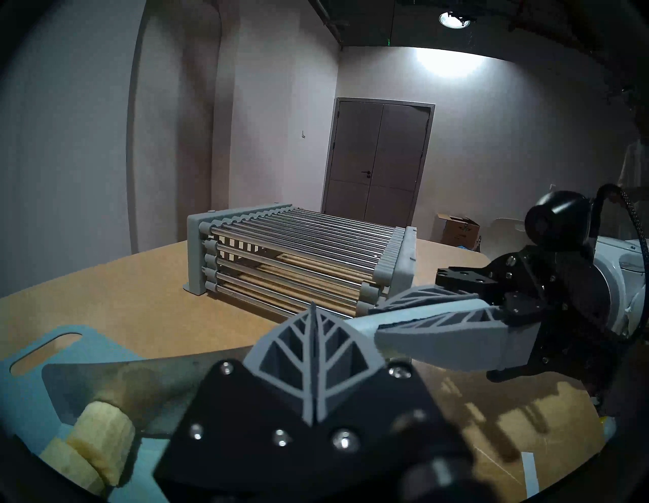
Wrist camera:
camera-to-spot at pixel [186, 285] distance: 1 ft.
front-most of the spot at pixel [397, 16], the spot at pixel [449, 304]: The spot at pixel [449, 304].
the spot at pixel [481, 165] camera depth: 11 ft.
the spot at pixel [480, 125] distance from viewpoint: 11 ft.
